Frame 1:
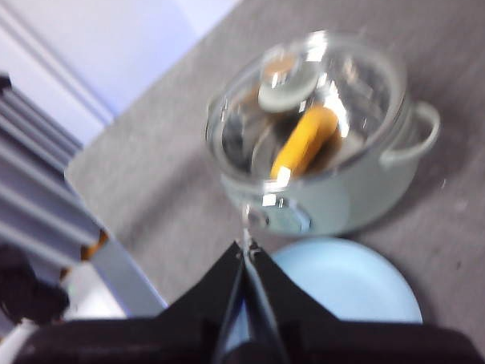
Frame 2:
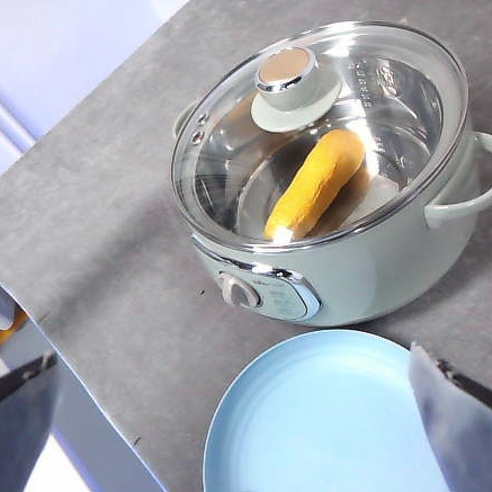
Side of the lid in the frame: right.
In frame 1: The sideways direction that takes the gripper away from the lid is left.
